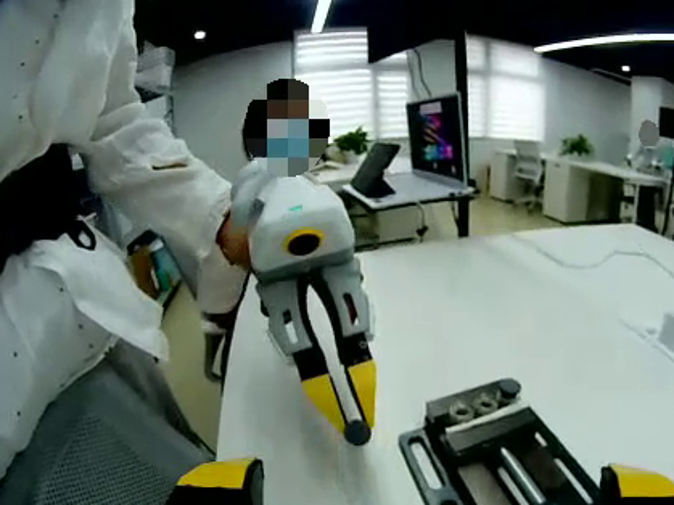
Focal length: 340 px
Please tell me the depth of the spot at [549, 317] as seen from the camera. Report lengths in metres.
around 0.424 metres
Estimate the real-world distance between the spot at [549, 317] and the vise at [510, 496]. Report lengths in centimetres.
around 32.2 centimetres
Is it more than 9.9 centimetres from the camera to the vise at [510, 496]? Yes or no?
yes
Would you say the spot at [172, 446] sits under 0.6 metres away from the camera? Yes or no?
yes
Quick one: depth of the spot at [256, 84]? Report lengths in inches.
around 155.3 inches
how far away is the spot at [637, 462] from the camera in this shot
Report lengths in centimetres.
around 17.3 centimetres
